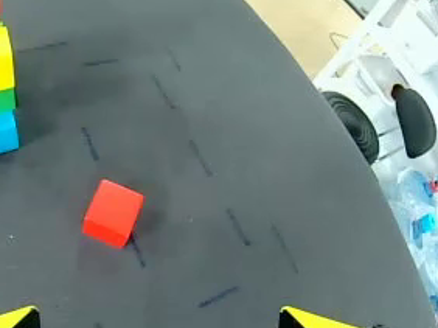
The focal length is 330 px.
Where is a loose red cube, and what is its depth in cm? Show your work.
Position in the image: (112, 215)
Opposite edges: (89, 204), (136, 224)
Span in the image = √((136 - 89)² + (224 - 204)²) = 51 px
True span ≈ 3.2 cm
Depth = focal length · true span / span in the image = 330 · 3.2 / 51 = 20.7 cm
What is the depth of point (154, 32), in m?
0.331
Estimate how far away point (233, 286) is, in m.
0.236
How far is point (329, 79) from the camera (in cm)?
139.2
